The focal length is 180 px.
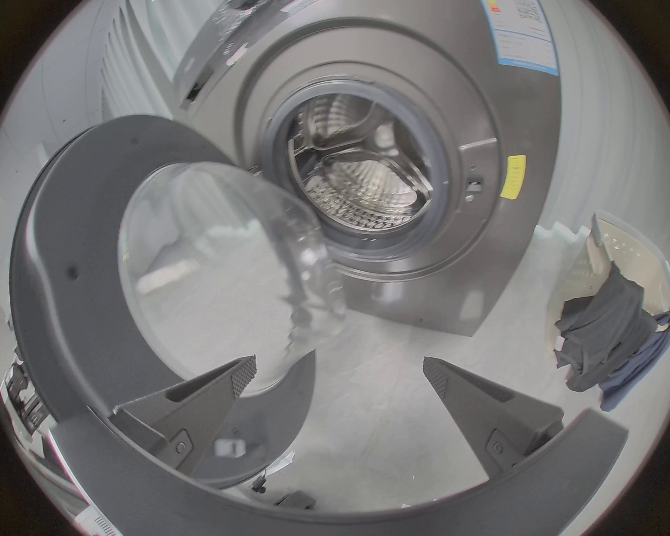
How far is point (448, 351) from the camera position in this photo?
45.5 centimetres

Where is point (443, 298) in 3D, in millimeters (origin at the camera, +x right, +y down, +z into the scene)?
(238, 69, 363)

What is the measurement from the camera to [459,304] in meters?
0.353

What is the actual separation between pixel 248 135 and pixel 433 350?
697 mm

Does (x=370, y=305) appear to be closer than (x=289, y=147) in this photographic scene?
No

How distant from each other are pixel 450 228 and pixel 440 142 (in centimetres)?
12.6

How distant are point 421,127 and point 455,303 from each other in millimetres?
353

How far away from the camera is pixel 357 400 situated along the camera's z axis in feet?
1.482

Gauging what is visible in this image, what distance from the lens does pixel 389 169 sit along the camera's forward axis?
49.0 centimetres

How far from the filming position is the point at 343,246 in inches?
15.89

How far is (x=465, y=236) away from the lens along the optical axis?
23.9 centimetres

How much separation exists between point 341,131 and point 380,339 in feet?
2.155

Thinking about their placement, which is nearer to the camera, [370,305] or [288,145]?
[288,145]

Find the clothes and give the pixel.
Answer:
[603,329]

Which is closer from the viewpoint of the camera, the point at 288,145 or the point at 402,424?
the point at 288,145

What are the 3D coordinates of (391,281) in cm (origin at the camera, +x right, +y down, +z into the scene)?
(12.5, 3.2, 40.2)

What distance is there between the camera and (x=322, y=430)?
0.417 meters

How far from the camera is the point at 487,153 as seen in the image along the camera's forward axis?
14.4 centimetres
